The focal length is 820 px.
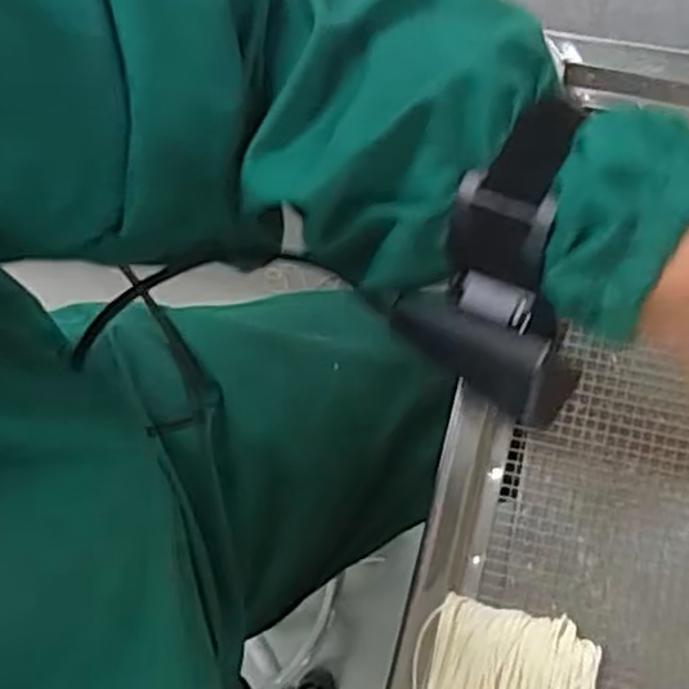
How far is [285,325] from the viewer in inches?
21.02

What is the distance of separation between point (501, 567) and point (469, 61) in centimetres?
27.9

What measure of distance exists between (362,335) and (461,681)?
0.669ft

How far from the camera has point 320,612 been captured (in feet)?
3.39

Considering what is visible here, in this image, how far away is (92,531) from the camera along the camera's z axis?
0.30 m

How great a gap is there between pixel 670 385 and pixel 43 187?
33.5cm

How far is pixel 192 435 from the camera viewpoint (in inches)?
18.57

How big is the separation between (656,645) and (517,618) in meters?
0.07

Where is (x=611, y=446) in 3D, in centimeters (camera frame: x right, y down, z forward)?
(15.0, 5.5, 44.1)

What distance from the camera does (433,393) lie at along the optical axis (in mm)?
501

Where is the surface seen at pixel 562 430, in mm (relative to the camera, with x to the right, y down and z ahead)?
(123, 47, 447)

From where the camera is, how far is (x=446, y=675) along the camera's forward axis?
42.6cm

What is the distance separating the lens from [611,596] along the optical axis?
1.400ft

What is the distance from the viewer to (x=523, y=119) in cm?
26.5

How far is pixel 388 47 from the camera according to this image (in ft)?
0.92

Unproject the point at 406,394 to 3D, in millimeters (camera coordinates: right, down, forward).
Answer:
(42, 28, 502)

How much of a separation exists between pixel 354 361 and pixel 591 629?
202mm
